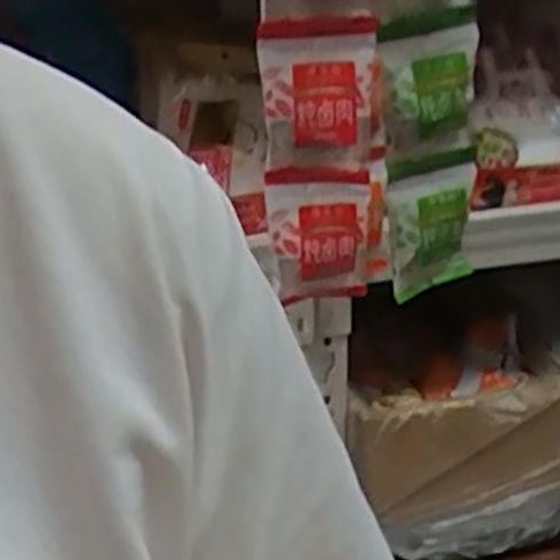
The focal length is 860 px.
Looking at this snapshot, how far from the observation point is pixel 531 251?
3.290 feet

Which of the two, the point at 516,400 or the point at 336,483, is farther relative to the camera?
the point at 516,400

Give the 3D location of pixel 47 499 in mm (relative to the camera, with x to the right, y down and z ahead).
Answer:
(-48, 45, 177)

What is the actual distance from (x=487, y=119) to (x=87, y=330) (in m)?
0.797

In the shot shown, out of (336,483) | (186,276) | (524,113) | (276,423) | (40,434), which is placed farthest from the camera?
(524,113)

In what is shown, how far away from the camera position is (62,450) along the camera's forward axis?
176mm

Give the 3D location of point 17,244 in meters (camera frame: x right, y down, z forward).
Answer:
(-0.054, -0.007, 0.176)

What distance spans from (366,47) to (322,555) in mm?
487

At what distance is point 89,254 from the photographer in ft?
0.598

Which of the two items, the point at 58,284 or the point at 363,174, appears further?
the point at 363,174

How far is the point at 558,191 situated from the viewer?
94.0cm

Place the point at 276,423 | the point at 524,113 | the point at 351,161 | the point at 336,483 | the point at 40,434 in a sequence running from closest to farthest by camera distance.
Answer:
1. the point at 40,434
2. the point at 276,423
3. the point at 336,483
4. the point at 351,161
5. the point at 524,113

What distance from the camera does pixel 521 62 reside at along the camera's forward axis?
911 millimetres

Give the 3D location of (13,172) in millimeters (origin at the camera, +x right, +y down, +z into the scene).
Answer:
(-56, -22, 176)

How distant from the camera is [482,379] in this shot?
1.066 metres

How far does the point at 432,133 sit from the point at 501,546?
54.6 centimetres

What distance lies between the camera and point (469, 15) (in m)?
0.687

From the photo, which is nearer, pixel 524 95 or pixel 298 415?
pixel 298 415

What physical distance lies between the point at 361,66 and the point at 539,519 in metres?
0.613

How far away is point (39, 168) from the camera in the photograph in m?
0.179

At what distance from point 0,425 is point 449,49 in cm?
59.9

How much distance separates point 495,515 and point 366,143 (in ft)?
1.715

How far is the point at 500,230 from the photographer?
99.6 centimetres
